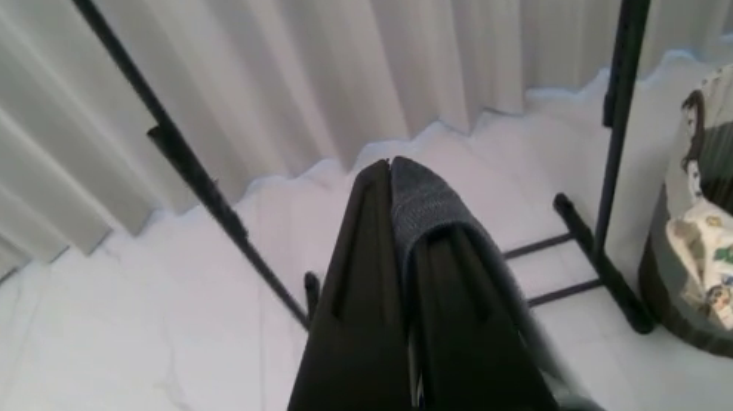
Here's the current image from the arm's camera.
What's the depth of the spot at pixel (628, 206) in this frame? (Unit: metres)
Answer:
~1.273 metres
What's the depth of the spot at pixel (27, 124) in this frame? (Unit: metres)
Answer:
~1.286 metres
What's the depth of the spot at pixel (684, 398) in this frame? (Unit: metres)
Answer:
~0.970 metres
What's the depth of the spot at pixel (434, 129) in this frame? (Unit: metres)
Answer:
~1.614 metres
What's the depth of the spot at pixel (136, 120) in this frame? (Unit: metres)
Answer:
~1.393 metres
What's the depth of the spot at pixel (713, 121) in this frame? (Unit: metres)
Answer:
~0.947 metres
